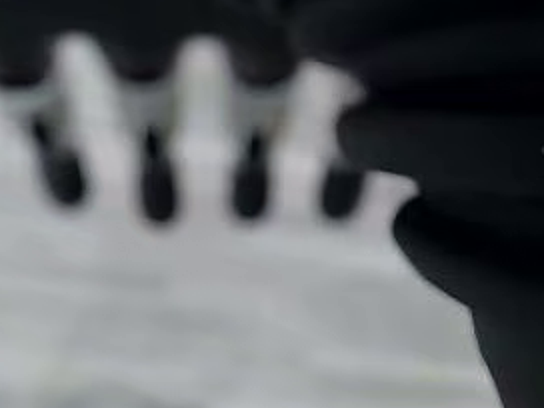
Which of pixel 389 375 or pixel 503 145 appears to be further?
pixel 389 375

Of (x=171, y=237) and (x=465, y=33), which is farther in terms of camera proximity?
(x=171, y=237)

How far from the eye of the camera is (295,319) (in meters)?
0.679

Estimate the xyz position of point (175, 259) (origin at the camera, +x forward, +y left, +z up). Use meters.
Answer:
(0.675, 0.105, -0.060)

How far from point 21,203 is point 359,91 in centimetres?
63.3

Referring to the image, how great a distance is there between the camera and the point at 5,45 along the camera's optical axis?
0.349 feet

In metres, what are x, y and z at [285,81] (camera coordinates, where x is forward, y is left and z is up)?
(0.129, -0.002, 0.023)

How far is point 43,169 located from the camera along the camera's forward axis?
148mm

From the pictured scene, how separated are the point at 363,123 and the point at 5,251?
61.1 cm

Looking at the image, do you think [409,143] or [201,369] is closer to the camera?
[409,143]

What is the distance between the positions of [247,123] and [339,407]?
550 mm

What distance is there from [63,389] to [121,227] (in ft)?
0.616

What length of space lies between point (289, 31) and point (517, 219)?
0.122ft

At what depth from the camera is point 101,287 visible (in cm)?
63.4

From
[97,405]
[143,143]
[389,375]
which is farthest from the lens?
[389,375]

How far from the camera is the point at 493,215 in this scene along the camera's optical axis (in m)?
0.082

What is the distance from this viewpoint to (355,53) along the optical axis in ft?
0.264

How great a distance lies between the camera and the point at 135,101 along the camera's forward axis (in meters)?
0.129

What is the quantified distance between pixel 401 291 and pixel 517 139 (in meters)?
0.686

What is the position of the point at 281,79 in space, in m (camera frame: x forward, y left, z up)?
(0.128, -0.001, 0.023)

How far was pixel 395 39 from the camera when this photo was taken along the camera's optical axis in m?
0.076

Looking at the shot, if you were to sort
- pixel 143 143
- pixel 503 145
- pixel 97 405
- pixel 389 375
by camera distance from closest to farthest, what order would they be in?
pixel 503 145 < pixel 143 143 < pixel 97 405 < pixel 389 375

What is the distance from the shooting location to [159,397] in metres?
0.592
